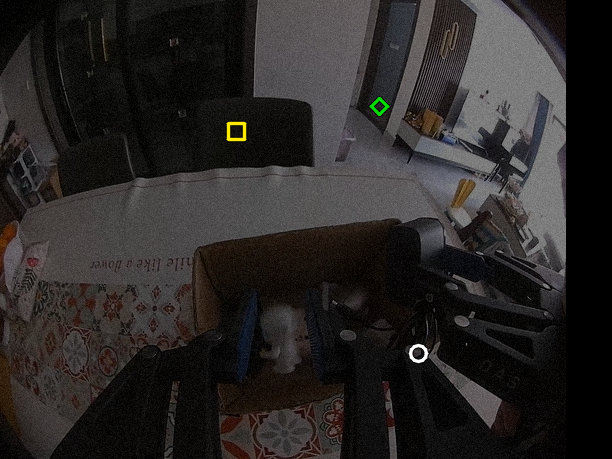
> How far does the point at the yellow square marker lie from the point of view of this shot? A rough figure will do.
60cm
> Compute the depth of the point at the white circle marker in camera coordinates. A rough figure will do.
6cm
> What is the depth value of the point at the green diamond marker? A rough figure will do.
266cm
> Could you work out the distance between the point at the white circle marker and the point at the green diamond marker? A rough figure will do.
368cm
